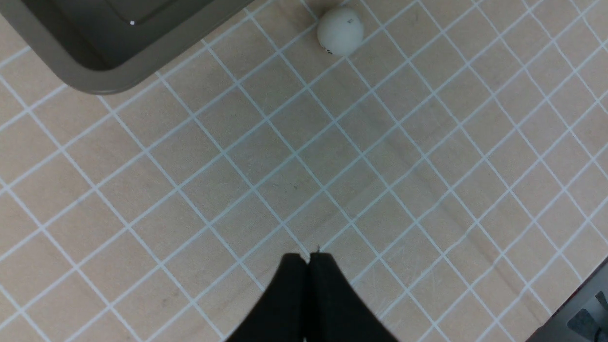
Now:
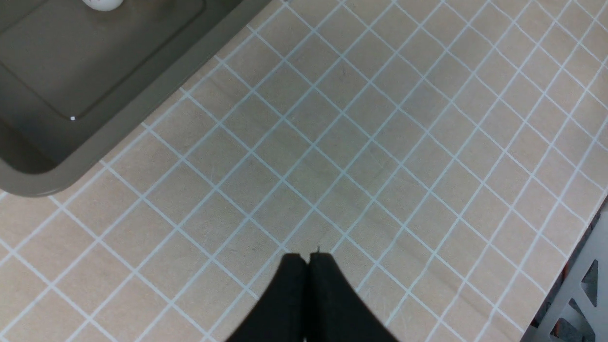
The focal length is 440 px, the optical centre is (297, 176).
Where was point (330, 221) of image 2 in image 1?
[376, 171]
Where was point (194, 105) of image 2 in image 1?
[255, 29]
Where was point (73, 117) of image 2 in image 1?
[132, 22]
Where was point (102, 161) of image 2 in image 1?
[157, 73]
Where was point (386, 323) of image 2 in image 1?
[416, 281]
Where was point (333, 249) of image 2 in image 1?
[373, 202]
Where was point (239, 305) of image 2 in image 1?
[274, 239]
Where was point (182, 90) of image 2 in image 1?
[246, 11]
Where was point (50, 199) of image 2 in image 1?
[102, 102]
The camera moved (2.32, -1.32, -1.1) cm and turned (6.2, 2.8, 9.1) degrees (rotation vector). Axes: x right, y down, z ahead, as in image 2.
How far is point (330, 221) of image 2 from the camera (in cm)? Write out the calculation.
In image 1: (376, 171)
Lens distortion: small
Corrected for the turn = (376, 171) rotated by (-6.2, -2.8, -9.1) degrees = (356, 208)
Parallax in x = 356 − 330 = 26 px
Pixels from centre = 356 − 297 = 59 px
Depth = (focal length × move right − pixels from centre × move ahead) ÷ parallax = (440 × 2.32 − 59 × (-1.1)) ÷ 26 = (1020.8 − (-64.9)) ÷ 26 = 1085.7 ÷ 26 = 41.8 cm
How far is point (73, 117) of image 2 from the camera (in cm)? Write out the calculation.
In image 1: (132, 22)
Lens distortion: small
Corrected for the turn = (132, 22) rotated by (-6.2, -2.8, -9.1) degrees = (94, 100)
Parallax in x = 94 − 73 = 21 px
Pixels from centre = 94 − 297 = -203 px
Depth = (focal length × move right − pixels from centre × move ahead) ÷ parallax = (440 × 2.32 − (-203) × (-1.1)) ÷ 21 = (1020.8 − 223.3) ÷ 21 = 797.5 ÷ 21 = 38.0 cm
